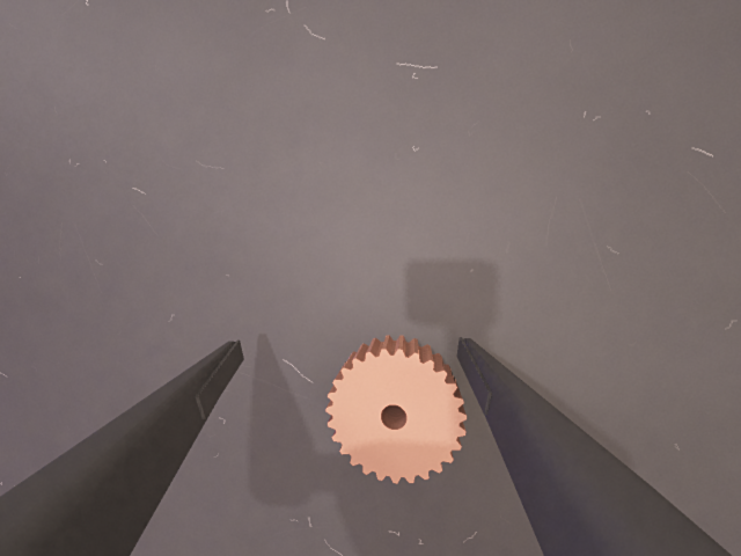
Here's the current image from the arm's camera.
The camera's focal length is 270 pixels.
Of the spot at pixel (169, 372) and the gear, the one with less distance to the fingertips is the gear.
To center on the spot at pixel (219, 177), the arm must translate left.
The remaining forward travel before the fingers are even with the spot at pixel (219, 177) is four centimetres.
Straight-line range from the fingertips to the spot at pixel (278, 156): nine centimetres.
